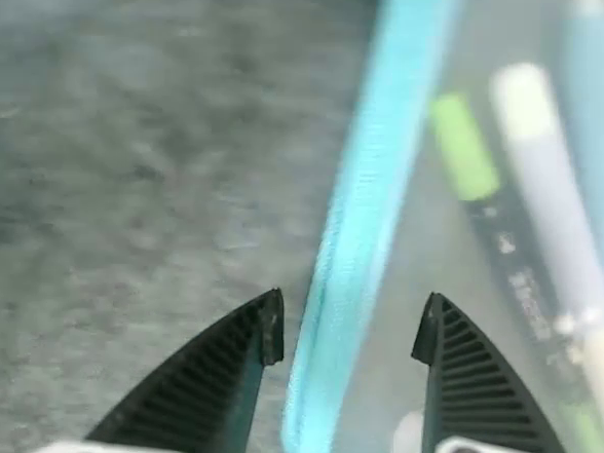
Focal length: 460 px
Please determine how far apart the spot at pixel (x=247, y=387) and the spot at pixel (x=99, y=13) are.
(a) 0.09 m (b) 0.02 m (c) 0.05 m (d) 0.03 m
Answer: (a) 0.09 m
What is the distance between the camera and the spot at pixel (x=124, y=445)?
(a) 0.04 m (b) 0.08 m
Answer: (b) 0.08 m
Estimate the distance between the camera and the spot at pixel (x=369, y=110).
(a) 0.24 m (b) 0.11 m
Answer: (b) 0.11 m
